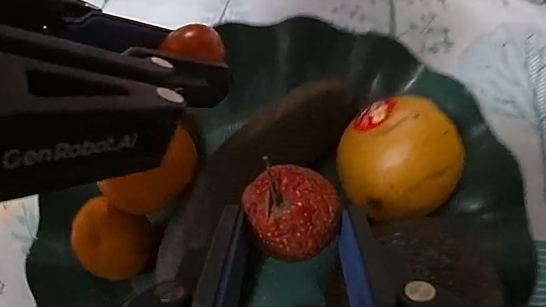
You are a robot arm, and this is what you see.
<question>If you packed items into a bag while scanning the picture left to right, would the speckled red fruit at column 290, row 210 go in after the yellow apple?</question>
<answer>No.</answer>
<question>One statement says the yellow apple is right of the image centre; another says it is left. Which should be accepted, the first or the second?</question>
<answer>The first.</answer>
